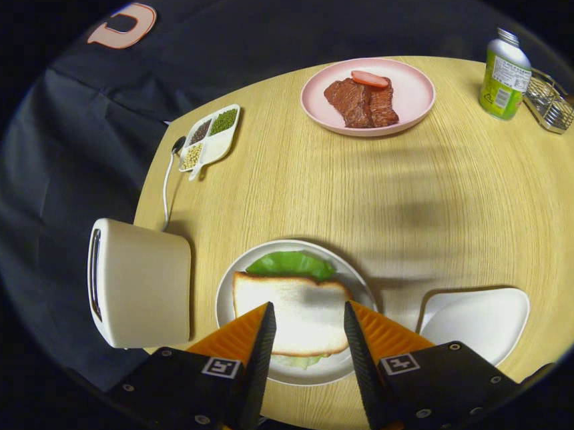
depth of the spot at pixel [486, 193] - 0.17 m.
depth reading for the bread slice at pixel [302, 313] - 0.20 m.
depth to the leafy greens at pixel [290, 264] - 0.24 m.
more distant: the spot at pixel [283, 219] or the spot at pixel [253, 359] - The spot at pixel [283, 219].
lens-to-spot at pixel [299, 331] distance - 0.20 m.
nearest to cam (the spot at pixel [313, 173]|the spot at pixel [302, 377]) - The spot at pixel [302, 377].
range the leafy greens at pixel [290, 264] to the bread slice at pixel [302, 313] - 0.06 m.
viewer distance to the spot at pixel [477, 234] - 0.17 m.
